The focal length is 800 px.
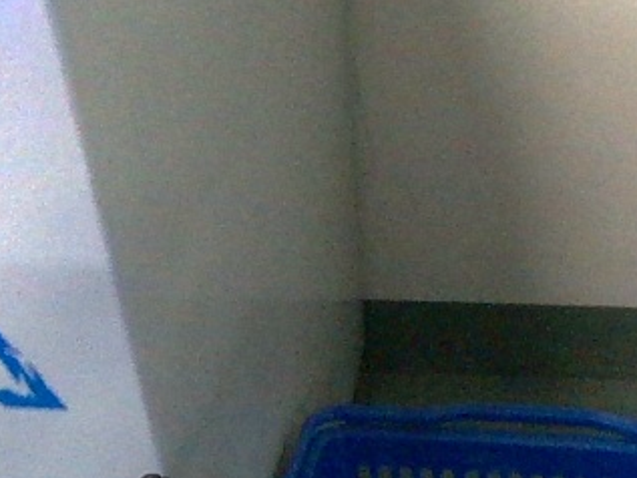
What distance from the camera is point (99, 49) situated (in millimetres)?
268

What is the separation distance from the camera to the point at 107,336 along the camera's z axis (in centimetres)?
28.4

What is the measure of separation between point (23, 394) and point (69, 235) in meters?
0.071

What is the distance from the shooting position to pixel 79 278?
27.5cm

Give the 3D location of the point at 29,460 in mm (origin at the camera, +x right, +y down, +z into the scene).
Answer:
(-110, 85, 314)

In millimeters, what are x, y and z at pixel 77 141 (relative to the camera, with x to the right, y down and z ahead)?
(-71, -28, 255)

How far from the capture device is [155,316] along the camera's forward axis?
309 mm

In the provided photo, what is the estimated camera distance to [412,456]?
54.7 cm

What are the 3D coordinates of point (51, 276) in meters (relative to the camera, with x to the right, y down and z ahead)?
(-0.086, 0.013, 0.276)

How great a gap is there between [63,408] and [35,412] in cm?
1.1

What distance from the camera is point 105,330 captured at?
283mm

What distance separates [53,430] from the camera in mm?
306

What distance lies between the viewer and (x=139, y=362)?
0.959 ft

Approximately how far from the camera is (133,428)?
301 millimetres
